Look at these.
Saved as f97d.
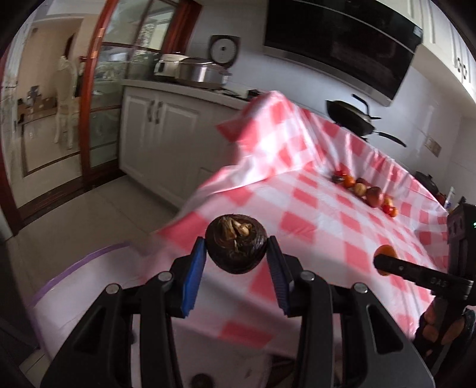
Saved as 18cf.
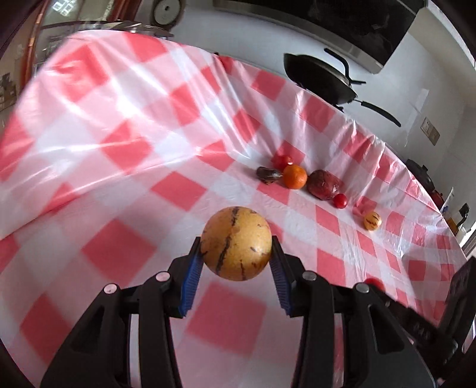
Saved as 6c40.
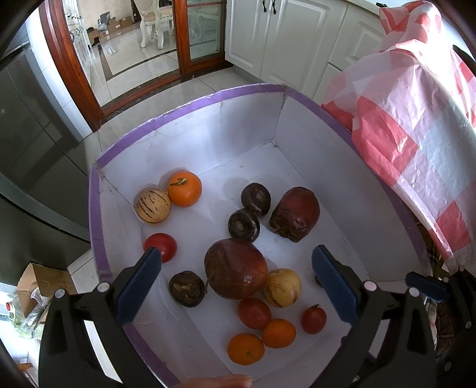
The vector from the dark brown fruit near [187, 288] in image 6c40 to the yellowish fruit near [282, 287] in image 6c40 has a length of 99 millimeters.
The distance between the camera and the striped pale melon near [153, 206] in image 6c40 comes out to 193 millimeters.
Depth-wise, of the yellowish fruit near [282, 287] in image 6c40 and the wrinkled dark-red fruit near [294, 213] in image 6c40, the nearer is the yellowish fruit.
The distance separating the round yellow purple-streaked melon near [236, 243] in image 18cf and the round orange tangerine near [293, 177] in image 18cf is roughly 246 millimeters.
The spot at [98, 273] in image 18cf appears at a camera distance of 108 millimeters.
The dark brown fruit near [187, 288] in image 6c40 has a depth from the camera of 173 millimeters.
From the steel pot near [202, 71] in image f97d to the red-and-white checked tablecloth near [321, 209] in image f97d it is 980 millimeters.
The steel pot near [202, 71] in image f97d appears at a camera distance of 865 millimeters.
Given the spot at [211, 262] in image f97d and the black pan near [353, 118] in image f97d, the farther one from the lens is the black pan near [353, 118] in image f97d.
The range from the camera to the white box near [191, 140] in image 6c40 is 203 millimeters.
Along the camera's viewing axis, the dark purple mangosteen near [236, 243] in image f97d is 110 millimeters out.
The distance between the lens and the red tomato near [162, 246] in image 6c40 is 184 millimeters.
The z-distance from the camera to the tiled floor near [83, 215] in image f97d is 872 millimeters.
